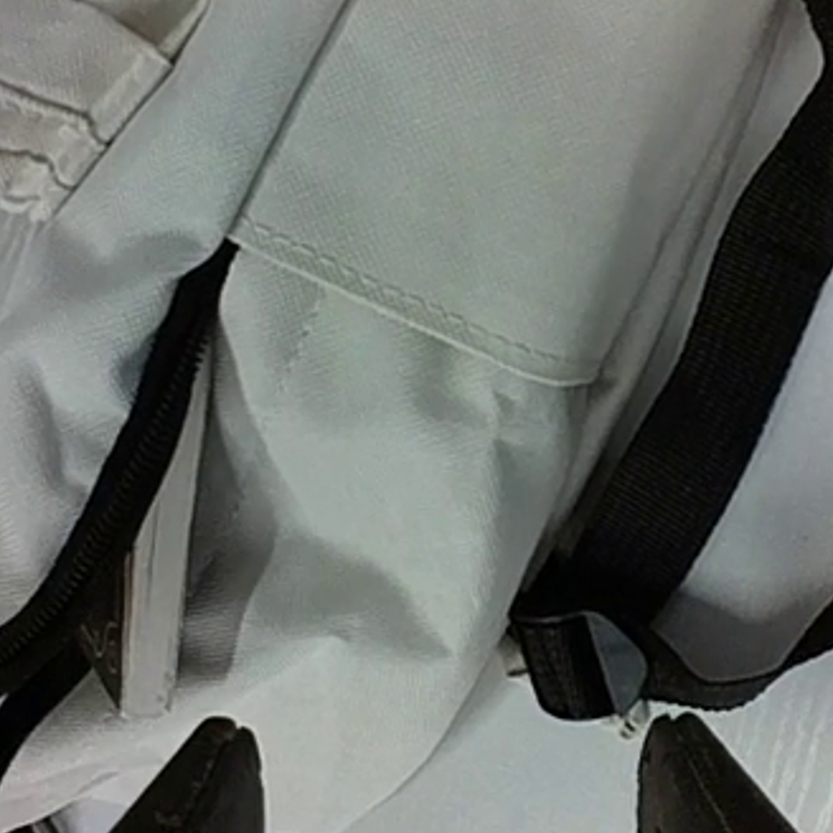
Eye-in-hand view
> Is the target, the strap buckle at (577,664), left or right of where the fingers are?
The lateral correction needed for the strap buckle at (577,664) is to the right.
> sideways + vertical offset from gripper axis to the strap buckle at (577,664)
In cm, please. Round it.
Aligning the claw with the strap buckle at (577,664) in the gripper's frame takes 2 cm to the right and 7 cm down.
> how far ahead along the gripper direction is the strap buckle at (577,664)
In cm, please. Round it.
For the fingertips to be even with the strap buckle at (577,664), the arm must advance 7 cm.
